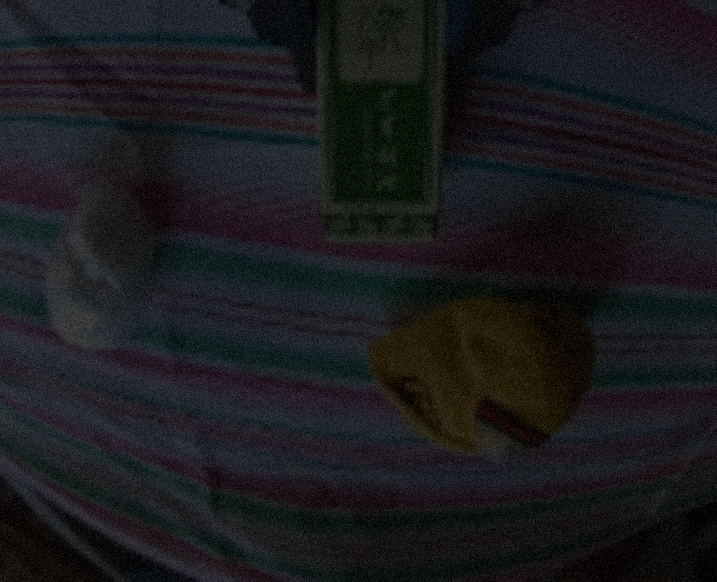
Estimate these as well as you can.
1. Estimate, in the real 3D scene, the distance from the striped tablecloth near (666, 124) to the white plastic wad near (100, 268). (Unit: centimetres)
Approximately 19.9 cm.
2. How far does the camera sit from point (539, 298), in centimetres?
Approximately 16.6 cm.
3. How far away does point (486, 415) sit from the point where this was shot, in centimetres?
Approximately 14.1 cm.
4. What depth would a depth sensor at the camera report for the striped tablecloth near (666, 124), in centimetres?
Approximately 11.9 cm.
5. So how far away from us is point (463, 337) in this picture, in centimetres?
Approximately 14.5 cm.
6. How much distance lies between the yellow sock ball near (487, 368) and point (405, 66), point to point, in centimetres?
Approximately 9.6 cm.
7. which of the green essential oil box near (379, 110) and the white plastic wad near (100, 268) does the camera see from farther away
The white plastic wad.
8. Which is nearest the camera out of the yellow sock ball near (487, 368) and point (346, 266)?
The yellow sock ball near (487, 368).
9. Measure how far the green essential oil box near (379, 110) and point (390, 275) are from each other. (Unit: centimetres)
Approximately 7.5 cm.
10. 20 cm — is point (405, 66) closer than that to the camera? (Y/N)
Y.
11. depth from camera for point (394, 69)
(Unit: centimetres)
Approximately 9.1 cm.
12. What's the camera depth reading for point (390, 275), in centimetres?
Approximately 16.3 cm.
